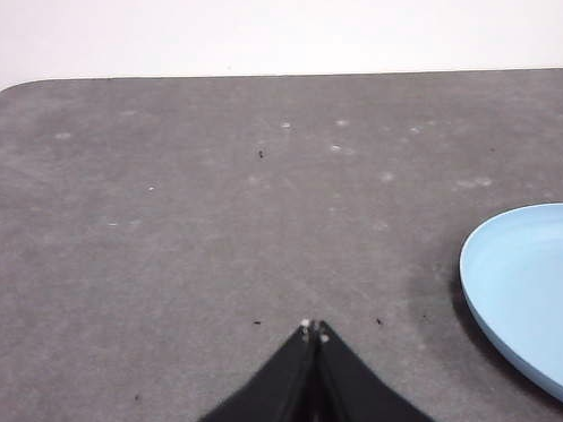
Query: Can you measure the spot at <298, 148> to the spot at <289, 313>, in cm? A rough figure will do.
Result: 25 centimetres
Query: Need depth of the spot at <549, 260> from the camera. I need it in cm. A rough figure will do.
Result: 34 centimetres
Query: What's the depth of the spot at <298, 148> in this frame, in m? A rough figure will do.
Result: 0.53 metres
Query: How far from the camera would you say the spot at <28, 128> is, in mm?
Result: 593 millimetres
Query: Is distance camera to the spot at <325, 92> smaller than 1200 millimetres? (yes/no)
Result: yes
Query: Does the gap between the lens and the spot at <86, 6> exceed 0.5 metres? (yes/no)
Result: yes
